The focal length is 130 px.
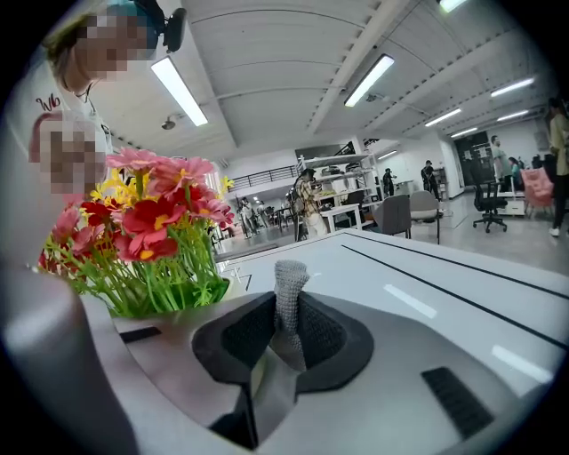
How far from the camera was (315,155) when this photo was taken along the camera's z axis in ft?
15.796

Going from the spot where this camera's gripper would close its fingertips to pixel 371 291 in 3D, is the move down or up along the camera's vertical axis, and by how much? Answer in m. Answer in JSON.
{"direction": "down", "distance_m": 0.038}

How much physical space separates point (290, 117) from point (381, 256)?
11.238 feet

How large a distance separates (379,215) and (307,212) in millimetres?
1095

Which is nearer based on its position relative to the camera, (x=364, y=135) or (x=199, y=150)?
(x=199, y=150)

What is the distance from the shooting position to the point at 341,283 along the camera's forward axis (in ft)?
0.657

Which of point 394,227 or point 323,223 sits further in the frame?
point 323,223

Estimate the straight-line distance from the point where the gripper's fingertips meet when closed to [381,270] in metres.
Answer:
0.190

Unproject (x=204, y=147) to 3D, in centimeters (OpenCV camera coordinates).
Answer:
(-205.0, -193.5, 273.9)

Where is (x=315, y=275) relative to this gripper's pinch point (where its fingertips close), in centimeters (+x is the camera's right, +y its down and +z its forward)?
(6.3, 4.3, 14.4)

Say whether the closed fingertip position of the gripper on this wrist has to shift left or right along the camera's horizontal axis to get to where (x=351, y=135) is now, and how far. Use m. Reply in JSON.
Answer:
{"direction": "right", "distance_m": 1.952}

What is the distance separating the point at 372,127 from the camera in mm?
3025

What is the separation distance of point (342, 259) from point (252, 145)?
3769 millimetres

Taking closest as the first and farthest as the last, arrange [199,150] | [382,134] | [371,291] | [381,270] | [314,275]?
[371,291] → [381,270] → [314,275] → [199,150] → [382,134]

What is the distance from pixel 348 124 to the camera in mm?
3079

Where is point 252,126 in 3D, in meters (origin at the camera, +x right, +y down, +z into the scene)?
(-0.781, -2.240, 2.567)

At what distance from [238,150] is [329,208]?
2.789m

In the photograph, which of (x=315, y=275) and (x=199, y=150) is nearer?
(x=315, y=275)

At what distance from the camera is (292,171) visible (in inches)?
194.26

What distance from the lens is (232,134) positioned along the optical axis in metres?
2.616

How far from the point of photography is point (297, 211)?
2144mm

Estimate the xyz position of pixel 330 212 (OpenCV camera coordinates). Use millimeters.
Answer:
(659, -197, 1967)

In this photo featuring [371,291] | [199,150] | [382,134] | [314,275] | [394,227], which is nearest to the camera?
[371,291]

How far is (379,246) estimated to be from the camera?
283mm

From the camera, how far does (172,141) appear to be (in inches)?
79.33

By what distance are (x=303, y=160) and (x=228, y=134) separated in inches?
66.39

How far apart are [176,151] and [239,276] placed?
3735mm
